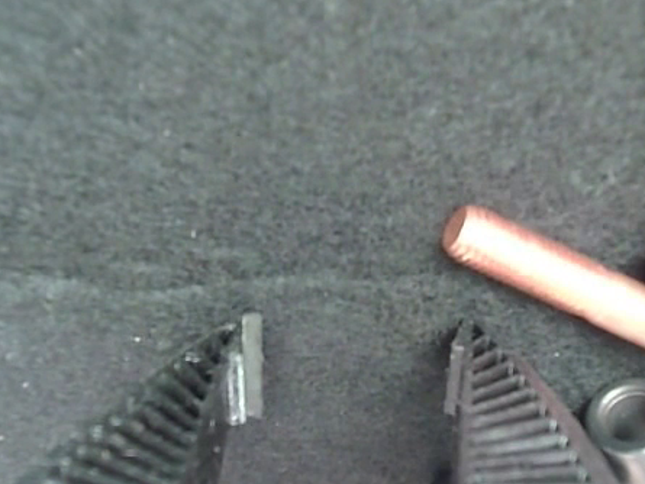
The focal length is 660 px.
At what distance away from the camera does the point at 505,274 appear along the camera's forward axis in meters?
0.119

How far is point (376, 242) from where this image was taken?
0.117 meters

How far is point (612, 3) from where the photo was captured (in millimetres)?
105

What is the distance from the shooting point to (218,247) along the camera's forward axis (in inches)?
4.58

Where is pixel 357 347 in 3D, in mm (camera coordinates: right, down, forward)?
(7, 21, 128)

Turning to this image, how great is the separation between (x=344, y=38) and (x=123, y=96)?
0.036 m

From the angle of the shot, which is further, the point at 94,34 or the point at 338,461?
the point at 338,461

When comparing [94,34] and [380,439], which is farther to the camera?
[380,439]

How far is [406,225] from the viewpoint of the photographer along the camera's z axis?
0.381ft

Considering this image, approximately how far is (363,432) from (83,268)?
0.066 meters

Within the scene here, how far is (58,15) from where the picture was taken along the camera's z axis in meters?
0.098

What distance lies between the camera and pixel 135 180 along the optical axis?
0.363ft

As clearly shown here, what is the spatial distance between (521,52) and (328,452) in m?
0.088

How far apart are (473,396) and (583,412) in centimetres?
4.7

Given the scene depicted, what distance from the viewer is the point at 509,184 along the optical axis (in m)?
0.119

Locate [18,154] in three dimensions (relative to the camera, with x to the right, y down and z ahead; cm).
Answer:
(-5.0, -1.4, 10.8)

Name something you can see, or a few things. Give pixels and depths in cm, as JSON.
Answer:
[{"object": "bolt", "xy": [586, 287], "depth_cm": 11.9}]
